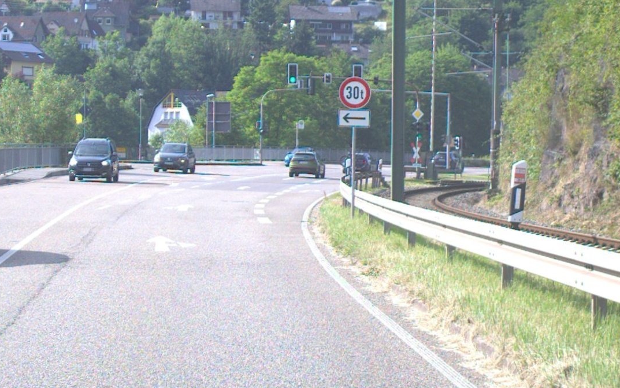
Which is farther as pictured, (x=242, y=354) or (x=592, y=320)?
(x=242, y=354)

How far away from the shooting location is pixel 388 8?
120 ft

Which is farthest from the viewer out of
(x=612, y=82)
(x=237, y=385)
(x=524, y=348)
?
(x=612, y=82)

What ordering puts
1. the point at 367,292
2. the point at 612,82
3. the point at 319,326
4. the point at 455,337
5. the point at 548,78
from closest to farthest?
the point at 455,337, the point at 319,326, the point at 367,292, the point at 612,82, the point at 548,78

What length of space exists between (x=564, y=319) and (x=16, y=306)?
6483mm

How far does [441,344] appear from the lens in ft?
50.9

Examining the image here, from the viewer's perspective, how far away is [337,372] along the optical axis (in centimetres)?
1365

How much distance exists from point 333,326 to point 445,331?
1224mm

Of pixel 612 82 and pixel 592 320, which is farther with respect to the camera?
pixel 612 82

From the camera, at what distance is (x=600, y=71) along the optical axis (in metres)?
56.8

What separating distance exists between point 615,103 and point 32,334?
3859 cm

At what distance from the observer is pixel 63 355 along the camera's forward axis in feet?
48.1

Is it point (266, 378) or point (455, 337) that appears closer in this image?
point (266, 378)

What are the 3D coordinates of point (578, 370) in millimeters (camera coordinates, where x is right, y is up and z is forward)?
(1594, -1042, 11844)

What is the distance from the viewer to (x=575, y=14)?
198 ft

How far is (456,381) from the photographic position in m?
13.2

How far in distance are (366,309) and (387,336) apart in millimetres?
2722

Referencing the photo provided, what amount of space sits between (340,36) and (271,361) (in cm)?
2272

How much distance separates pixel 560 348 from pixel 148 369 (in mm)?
3015

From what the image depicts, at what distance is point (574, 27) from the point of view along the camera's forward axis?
61.8 m

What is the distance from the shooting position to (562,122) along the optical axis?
62.1 meters

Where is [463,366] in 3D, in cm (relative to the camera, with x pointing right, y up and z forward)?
(109, -121, 1408)

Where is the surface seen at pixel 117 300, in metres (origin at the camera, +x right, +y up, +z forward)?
(-1.94, -1.07, 19.86)
